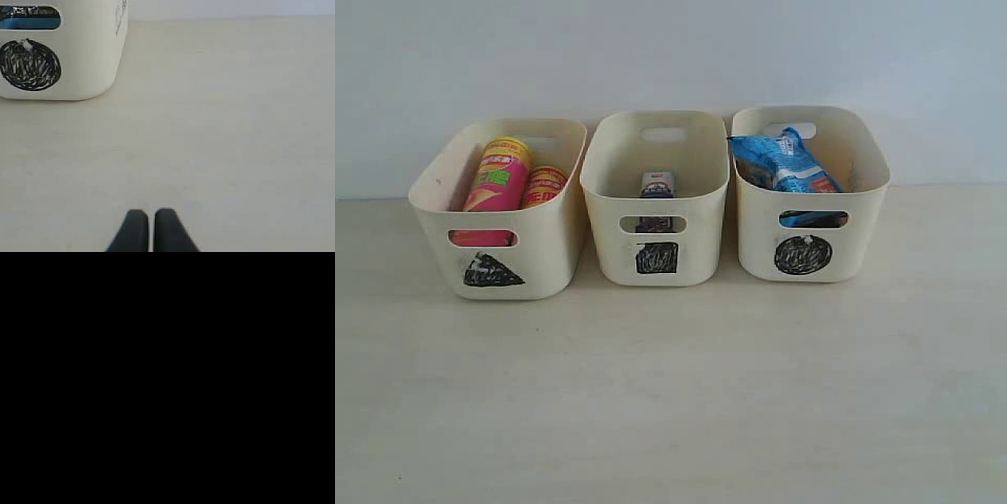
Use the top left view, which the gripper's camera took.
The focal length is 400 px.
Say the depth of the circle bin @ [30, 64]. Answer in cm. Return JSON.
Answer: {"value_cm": 43.3}
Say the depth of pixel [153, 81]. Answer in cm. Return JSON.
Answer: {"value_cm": 50.9}
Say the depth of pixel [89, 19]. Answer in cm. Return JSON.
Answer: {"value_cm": 40.9}
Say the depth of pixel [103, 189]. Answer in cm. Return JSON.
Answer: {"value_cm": 35.7}
